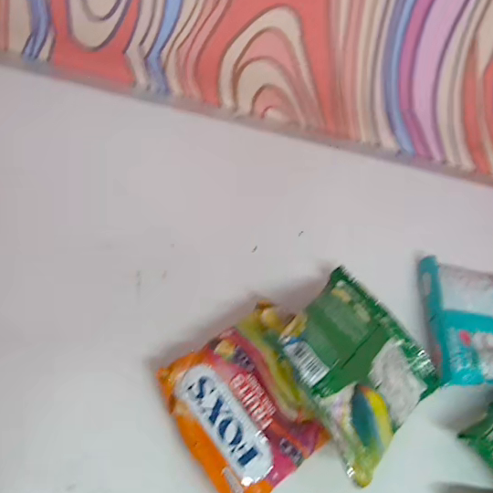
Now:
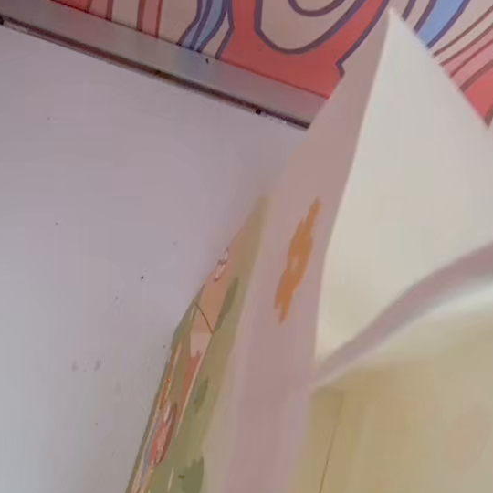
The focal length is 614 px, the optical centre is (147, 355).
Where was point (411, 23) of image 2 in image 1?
[157, 19]
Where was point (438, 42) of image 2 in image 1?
[175, 30]
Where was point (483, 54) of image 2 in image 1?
[201, 34]
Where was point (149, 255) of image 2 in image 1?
[19, 166]
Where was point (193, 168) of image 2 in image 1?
[41, 117]
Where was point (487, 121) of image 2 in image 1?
[218, 83]
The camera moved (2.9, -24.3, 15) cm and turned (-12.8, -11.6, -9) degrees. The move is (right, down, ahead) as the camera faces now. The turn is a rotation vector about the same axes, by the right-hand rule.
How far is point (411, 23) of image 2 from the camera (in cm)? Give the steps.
In image 1: (157, 19)
Lens distortion: small, but non-square pixels can throw off triangulation
Depth by eye ≈ 35.7 cm
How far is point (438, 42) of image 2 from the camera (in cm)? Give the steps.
In image 1: (175, 30)
Lens distortion: small, but non-square pixels can throw off triangulation
Depth by eye ≈ 36.3 cm
